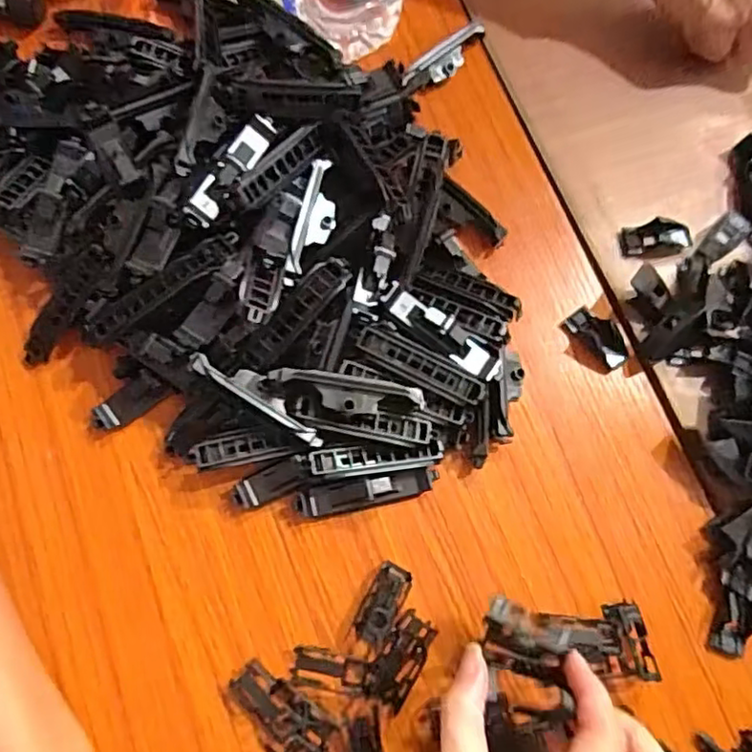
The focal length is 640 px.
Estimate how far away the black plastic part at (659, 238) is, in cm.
39.7
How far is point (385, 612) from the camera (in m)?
0.336
